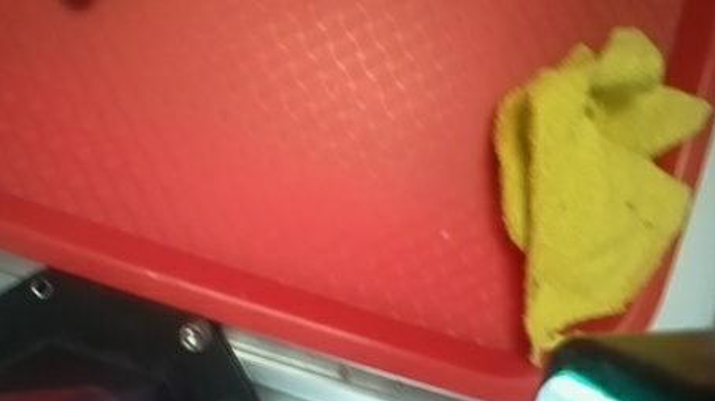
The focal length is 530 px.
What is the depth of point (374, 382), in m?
0.221
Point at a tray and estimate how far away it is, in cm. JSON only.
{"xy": [335, 86], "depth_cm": 21.4}
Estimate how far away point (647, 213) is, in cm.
20.2
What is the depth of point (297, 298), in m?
0.211
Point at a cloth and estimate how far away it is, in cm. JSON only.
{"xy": [588, 190], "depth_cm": 20.3}
